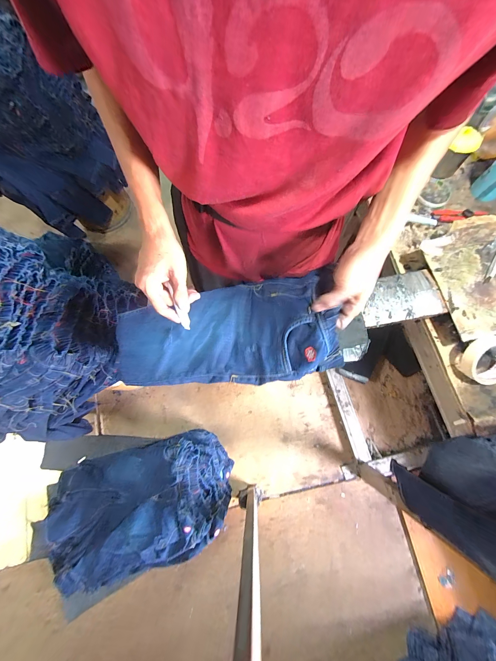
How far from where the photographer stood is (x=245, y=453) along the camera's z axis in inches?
49.49

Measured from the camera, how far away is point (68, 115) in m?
1.161

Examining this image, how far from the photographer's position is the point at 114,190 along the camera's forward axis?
1461 mm

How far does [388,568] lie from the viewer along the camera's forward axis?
3.609ft

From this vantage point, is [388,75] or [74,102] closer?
[388,75]

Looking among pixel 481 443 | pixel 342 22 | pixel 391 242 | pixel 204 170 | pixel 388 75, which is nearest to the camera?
pixel 342 22

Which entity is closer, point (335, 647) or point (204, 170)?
point (204, 170)

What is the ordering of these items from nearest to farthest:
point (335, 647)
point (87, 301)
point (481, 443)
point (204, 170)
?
1. point (204, 170)
2. point (481, 443)
3. point (87, 301)
4. point (335, 647)

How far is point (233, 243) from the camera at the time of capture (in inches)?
16.30

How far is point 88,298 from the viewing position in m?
0.745

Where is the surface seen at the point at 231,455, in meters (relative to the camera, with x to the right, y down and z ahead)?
(-0.086, 0.639, 1.259)

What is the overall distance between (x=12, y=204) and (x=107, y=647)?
2.763m

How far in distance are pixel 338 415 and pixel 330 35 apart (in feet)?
4.327

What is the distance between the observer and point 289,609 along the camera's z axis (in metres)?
1.086

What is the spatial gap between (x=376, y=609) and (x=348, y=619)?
0.416 feet

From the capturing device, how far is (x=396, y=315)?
1.580ft

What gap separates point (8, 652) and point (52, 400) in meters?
1.263

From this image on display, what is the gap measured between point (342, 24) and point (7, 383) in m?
0.888

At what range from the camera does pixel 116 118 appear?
32.2 cm

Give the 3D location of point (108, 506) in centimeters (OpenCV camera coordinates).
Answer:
(-59.2, 74.6, 104.3)

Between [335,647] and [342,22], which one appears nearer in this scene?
[342,22]

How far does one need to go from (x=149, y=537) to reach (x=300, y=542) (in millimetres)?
688

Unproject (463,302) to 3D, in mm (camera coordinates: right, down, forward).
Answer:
(416, -54, 476)
